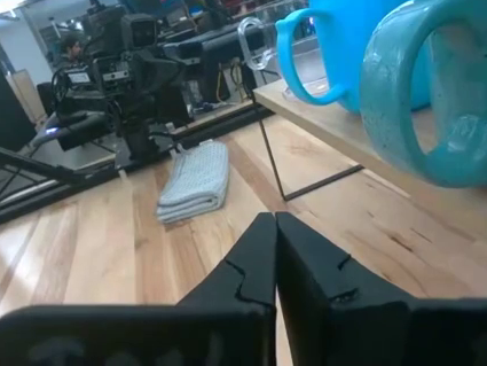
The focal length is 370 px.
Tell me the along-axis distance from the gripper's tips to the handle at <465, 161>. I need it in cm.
For the fingertips to be even with the handle at <465, 161>, the arm must advance 2.2 centimetres.
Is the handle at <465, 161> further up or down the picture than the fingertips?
In the picture, the handle at <465, 161> appears further up.
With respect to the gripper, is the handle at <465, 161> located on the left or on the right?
Aligning the TCP with the handle at <465, 161> requires a shift to the right.
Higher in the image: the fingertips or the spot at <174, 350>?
In the image, the fingertips appear higher than the spot at <174, 350>.
